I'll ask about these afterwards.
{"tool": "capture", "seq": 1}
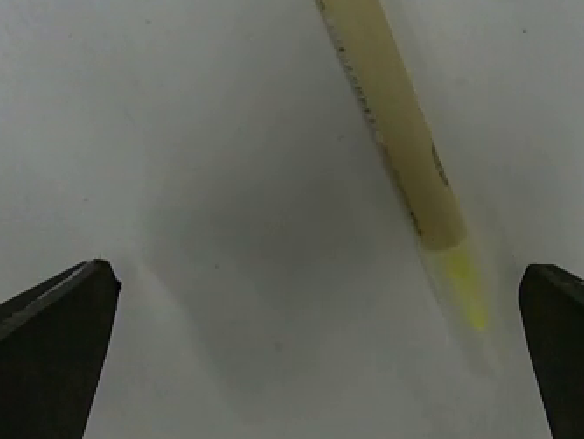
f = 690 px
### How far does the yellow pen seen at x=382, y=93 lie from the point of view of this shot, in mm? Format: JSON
{"estimate_mm": 145}

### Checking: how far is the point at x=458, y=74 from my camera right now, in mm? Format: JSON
{"estimate_mm": 147}

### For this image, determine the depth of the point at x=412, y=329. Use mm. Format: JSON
{"estimate_mm": 174}

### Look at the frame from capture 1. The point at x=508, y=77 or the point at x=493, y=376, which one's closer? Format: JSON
{"estimate": "point at x=508, y=77"}

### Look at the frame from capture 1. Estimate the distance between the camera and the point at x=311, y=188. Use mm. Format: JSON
{"estimate_mm": 158}

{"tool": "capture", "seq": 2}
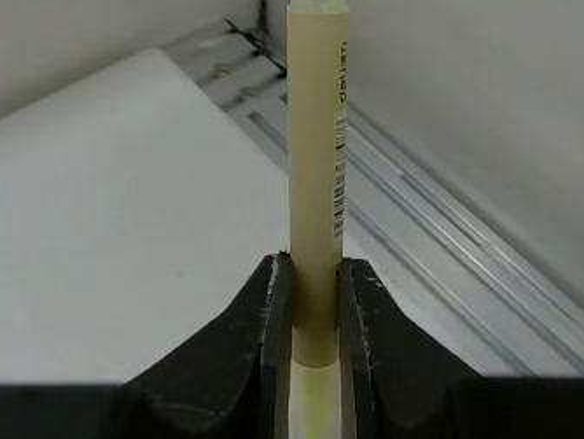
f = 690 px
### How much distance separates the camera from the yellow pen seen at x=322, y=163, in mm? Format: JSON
{"estimate_mm": 136}

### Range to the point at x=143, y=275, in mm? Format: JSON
{"estimate_mm": 391}

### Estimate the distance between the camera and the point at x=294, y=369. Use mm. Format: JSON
{"estimate_mm": 155}

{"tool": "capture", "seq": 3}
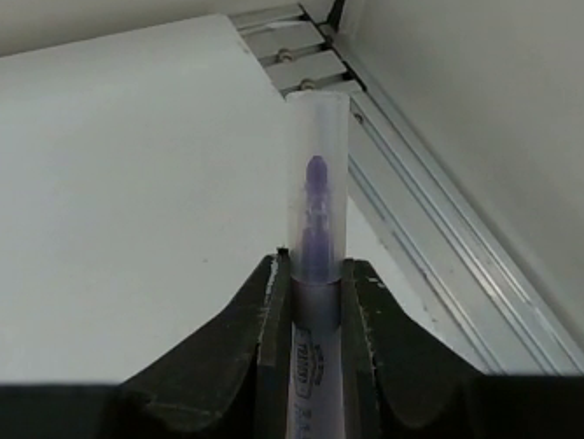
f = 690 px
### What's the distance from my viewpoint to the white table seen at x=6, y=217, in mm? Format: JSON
{"estimate_mm": 336}

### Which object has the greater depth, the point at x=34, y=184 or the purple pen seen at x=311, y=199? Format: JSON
{"estimate": "point at x=34, y=184"}

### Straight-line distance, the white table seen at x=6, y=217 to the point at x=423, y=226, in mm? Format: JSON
{"estimate_mm": 234}

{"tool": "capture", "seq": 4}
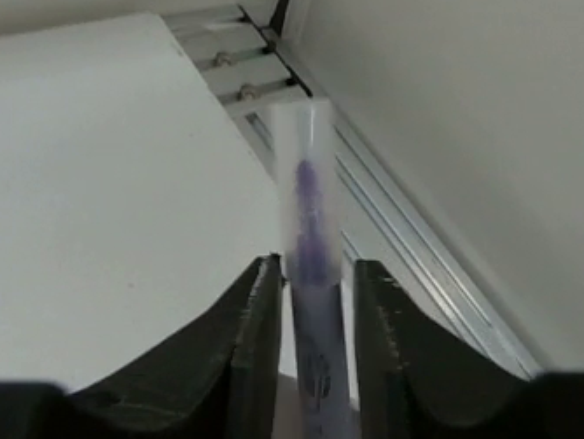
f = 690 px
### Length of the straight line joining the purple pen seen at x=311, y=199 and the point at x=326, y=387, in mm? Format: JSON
{"estimate_mm": 41}

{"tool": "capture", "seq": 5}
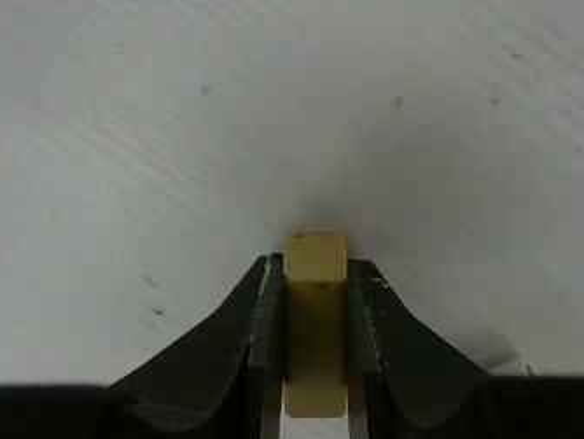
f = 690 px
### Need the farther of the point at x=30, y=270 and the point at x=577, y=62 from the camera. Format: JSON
{"estimate": "point at x=30, y=270"}

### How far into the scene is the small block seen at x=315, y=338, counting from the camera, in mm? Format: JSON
{"estimate_mm": 137}

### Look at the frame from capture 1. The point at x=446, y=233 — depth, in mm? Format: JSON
{"estimate_mm": 159}

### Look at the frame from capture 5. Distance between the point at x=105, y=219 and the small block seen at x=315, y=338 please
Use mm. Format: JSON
{"estimate_mm": 56}

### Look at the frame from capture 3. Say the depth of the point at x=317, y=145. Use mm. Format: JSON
{"estimate_mm": 140}

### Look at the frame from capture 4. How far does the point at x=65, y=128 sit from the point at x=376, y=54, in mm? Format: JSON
{"estimate_mm": 197}

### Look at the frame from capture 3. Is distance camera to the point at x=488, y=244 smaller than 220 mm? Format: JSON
{"estimate": false}

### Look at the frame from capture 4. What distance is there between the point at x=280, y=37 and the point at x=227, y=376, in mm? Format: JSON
{"estimate_mm": 415}

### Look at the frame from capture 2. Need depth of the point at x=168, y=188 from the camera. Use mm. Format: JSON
{"estimate_mm": 426}

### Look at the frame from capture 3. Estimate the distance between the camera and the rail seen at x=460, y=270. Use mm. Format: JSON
{"estimate_mm": 411}

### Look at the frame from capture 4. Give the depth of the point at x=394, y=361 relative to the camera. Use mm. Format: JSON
{"estimate_mm": 90}

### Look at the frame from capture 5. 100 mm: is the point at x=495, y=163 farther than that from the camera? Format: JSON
{"estimate": true}

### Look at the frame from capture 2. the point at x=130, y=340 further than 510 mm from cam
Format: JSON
{"estimate": false}

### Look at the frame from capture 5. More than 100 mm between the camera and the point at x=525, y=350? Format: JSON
{"estimate": true}

